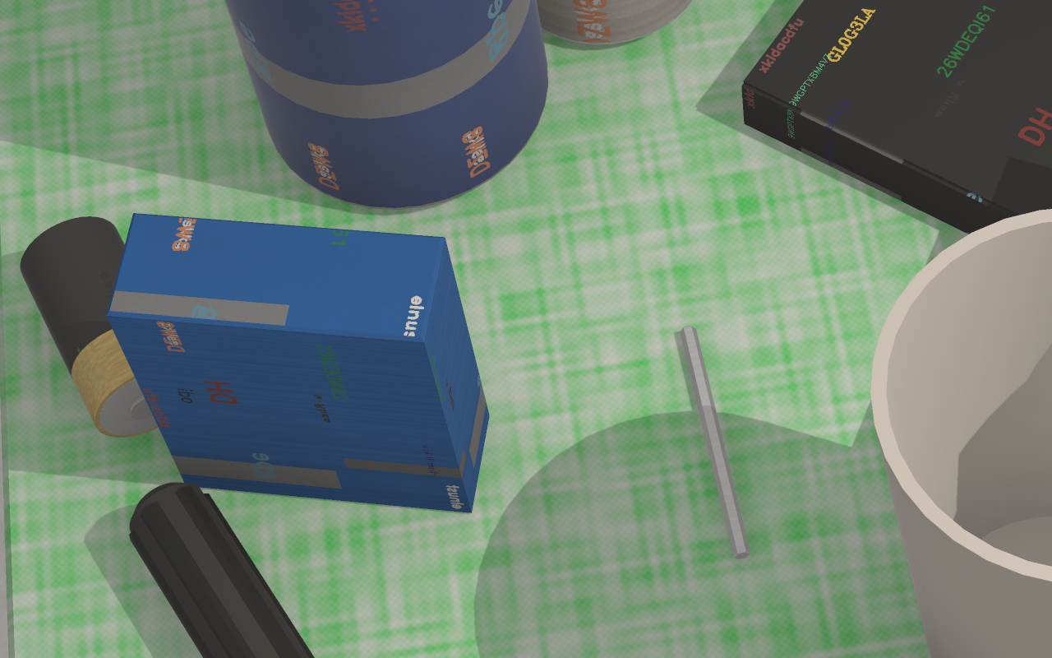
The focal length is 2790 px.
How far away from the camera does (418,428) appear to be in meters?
0.625

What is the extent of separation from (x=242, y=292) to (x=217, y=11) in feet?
0.540

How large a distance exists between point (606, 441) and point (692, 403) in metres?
0.023

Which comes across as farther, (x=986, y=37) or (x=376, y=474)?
(x=986, y=37)

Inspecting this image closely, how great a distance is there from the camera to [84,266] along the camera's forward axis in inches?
26.60

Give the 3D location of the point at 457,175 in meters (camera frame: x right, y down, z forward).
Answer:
(-0.017, -0.038, 0.693)

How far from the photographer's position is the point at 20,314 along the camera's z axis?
70.2 cm

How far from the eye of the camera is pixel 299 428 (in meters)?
0.634

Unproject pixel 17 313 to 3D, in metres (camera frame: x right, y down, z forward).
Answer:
(-0.128, -0.004, 0.702)

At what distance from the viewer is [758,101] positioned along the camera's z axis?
69.4cm

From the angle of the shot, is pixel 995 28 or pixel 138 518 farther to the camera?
pixel 995 28

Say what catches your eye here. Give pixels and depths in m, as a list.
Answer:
- battery [79, 322]: 0.669 m

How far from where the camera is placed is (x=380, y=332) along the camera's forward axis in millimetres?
591

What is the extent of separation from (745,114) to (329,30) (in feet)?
0.398

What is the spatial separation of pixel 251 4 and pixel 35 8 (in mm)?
130

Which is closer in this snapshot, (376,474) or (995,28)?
(376,474)

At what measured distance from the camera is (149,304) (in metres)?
0.600

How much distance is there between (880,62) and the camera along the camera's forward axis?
27.18 inches
